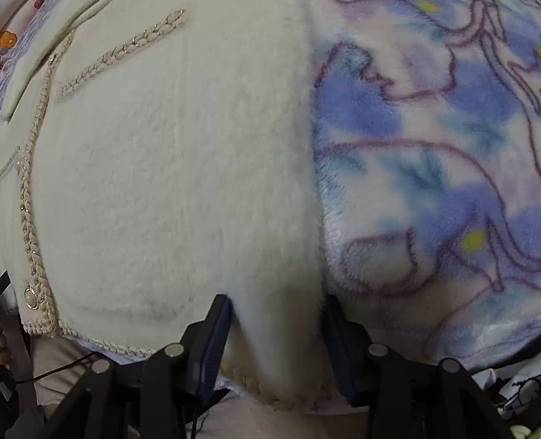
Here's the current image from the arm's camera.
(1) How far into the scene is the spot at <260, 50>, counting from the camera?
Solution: 3.7 inches
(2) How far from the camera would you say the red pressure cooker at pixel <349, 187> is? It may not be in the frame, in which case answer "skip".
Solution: skip
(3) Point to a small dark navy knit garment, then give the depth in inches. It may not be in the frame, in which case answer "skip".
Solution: skip
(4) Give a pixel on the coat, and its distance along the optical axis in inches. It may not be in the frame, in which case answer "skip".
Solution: <174, 165>, 4.5 inches
